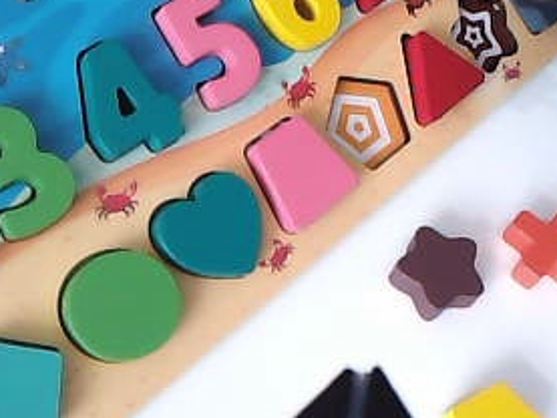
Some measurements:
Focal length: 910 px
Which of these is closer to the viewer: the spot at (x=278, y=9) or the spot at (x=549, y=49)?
the spot at (x=278, y=9)
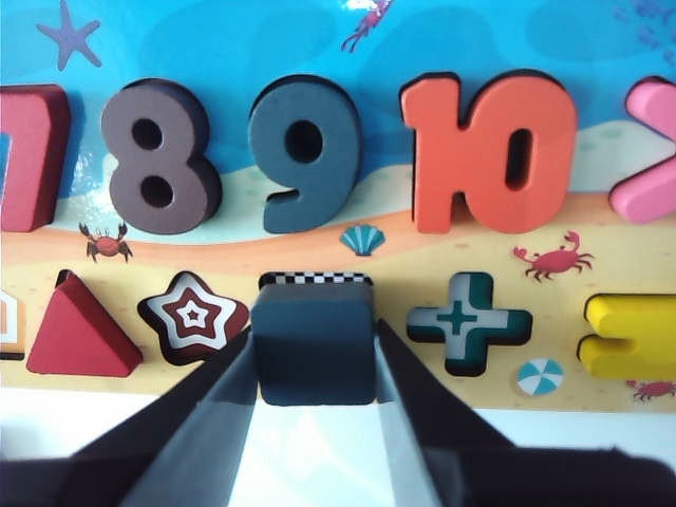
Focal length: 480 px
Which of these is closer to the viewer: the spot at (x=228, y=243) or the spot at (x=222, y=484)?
the spot at (x=222, y=484)
